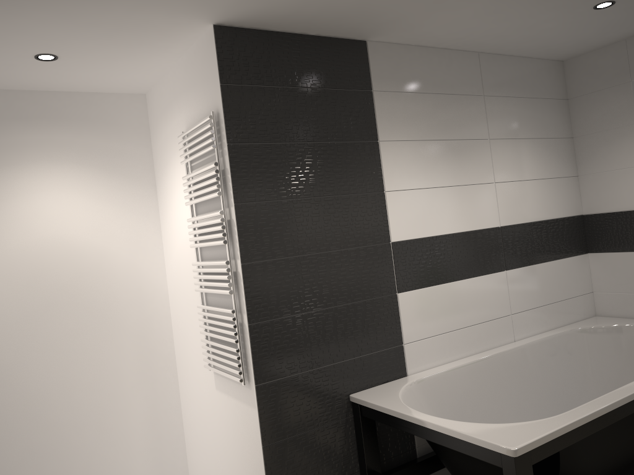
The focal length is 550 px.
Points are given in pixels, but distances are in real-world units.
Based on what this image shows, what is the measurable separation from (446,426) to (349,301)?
82cm

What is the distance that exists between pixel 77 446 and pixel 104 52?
2.22 metres

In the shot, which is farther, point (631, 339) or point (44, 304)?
point (631, 339)

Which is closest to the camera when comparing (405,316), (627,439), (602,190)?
(627,439)

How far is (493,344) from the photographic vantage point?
3.35 m

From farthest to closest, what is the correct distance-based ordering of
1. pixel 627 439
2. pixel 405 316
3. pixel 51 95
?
pixel 51 95 → pixel 405 316 → pixel 627 439

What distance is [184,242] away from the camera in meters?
3.17

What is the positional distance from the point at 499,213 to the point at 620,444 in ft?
4.88

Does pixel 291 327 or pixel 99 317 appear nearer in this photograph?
pixel 291 327

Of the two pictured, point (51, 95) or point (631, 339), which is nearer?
point (51, 95)

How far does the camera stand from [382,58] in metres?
3.07

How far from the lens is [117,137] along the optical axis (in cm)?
344

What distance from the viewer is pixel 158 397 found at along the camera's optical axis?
11.3ft

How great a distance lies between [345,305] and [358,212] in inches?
19.4

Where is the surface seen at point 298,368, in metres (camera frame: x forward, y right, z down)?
(2.63, -0.09, 0.71)

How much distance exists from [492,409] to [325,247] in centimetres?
139

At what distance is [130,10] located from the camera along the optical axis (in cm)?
231

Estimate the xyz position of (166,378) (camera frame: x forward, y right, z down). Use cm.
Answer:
(348, -95, 101)

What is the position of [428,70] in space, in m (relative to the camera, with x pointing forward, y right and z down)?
(3.25, 0.66, -0.88)

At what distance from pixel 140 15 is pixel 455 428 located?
2.16m

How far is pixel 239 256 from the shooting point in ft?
8.30

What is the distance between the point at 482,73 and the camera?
11.5 ft

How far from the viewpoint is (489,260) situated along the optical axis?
3.39 m
